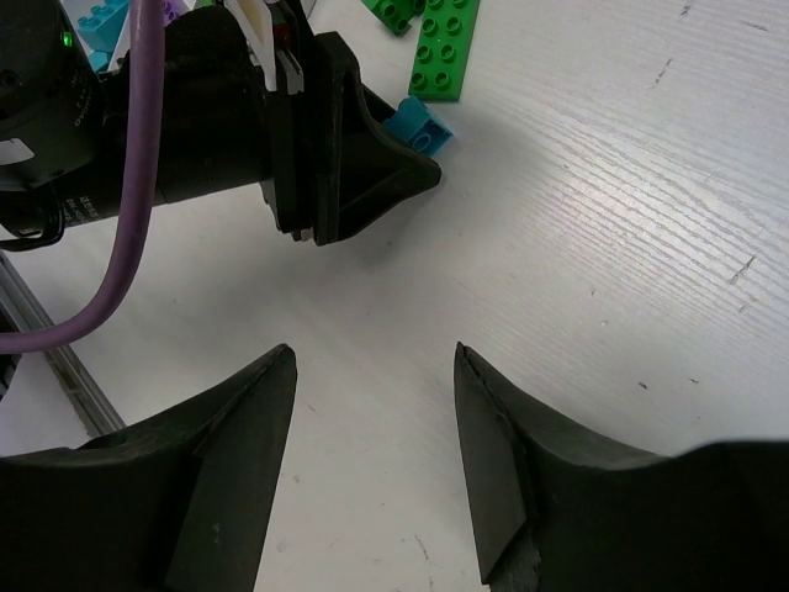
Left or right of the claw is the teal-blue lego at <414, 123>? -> right
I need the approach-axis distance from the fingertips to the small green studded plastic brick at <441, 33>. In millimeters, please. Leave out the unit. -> 224
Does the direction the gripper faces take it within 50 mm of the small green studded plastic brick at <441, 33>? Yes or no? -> Yes
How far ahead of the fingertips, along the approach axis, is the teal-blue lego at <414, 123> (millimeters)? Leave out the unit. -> 170
